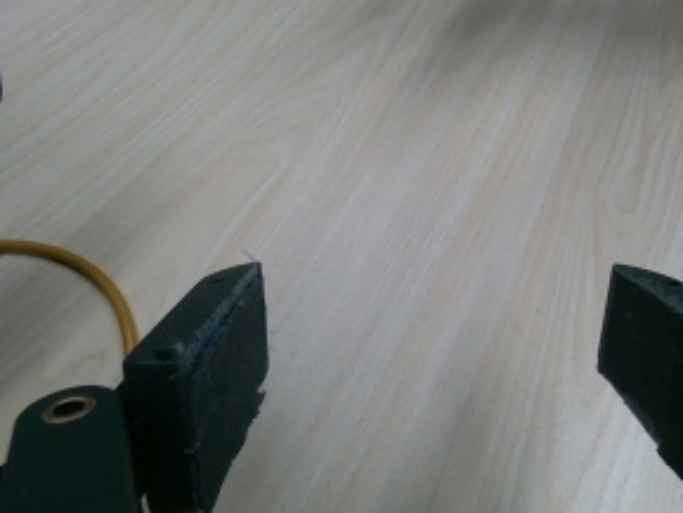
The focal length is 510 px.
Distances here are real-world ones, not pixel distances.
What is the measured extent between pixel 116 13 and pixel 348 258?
266mm

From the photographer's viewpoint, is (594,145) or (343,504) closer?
(343,504)

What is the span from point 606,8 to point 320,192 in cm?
23.7

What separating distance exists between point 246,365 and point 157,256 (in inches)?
5.99

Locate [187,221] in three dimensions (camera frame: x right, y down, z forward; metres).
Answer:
(-0.068, -0.016, 0.239)

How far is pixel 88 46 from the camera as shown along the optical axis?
1.105 ft

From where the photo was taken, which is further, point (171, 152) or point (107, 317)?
point (171, 152)

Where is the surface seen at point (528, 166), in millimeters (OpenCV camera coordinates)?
(90, -43, 240)

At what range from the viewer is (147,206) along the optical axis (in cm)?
24.6

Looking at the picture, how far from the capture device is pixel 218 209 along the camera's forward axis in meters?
0.24

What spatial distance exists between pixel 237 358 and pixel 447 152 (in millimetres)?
192

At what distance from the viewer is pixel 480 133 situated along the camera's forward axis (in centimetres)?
25.7

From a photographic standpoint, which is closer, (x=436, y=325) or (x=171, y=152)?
(x=436, y=325)

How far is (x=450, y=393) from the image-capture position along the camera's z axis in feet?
0.58

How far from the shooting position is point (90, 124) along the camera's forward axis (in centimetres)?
28.9

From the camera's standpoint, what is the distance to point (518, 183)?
234 mm

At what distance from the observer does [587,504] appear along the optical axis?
0.493 feet
